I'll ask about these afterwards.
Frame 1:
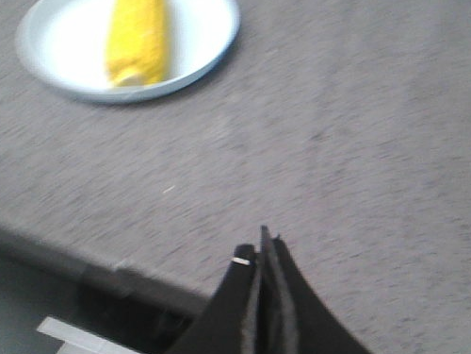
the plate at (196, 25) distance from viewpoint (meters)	0.437
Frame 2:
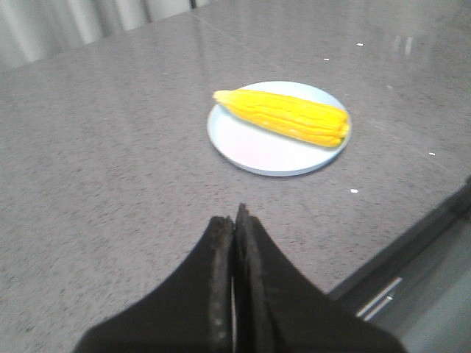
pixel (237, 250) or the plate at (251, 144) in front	pixel (237, 250)
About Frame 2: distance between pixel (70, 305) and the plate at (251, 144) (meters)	0.263
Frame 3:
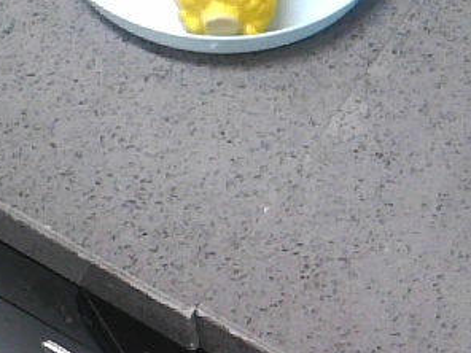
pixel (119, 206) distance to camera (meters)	0.348
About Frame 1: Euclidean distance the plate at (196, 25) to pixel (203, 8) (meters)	0.021
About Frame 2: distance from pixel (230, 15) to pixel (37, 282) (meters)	0.612
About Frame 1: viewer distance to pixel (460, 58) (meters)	0.415
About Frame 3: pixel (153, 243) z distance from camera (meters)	0.337
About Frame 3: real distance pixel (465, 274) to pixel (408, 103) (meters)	0.094
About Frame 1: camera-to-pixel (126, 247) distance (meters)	0.299
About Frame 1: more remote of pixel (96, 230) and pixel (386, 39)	pixel (386, 39)
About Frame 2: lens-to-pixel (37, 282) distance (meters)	0.349
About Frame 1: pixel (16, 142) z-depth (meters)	0.352
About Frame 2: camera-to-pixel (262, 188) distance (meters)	0.413
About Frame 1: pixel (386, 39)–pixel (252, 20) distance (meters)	0.131
